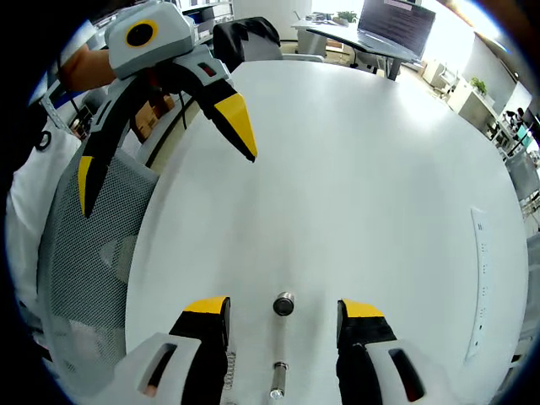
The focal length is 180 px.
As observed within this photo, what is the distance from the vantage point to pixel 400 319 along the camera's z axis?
0.15 meters

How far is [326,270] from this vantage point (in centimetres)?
17.6

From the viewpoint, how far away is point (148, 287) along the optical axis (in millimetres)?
172

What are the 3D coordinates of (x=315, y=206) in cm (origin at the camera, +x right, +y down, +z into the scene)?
(4.2, -1.0, 20.4)

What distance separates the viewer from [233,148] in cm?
24.4

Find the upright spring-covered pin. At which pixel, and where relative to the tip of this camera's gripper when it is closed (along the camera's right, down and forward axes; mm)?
(284,305), offset (0, 2, -12)

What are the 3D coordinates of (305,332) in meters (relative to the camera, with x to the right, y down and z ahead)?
(0.026, 0.120, 0.153)

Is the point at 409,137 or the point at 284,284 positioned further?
the point at 409,137

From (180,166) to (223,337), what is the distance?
0.25m

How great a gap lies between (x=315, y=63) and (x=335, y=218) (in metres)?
0.48

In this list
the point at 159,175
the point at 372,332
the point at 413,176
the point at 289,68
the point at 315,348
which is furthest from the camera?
the point at 289,68

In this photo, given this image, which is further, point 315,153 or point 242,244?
point 315,153

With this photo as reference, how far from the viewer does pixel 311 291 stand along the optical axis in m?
0.17

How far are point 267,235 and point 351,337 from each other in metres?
0.14

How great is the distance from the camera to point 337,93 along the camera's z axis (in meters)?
0.30

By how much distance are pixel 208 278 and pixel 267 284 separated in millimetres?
66

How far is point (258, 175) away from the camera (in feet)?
0.73

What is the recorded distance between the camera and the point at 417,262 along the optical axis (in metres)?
0.17
